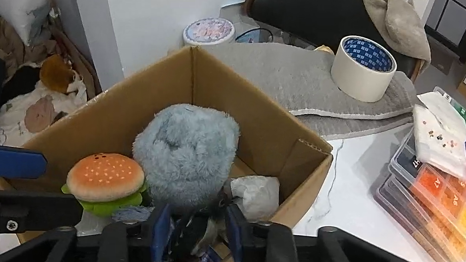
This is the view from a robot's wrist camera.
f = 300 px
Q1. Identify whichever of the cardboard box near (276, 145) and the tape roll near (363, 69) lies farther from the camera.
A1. tape roll

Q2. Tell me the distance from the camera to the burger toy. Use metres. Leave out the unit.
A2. 0.199

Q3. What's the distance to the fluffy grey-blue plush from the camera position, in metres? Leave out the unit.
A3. 0.220

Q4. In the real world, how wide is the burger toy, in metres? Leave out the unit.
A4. 0.058

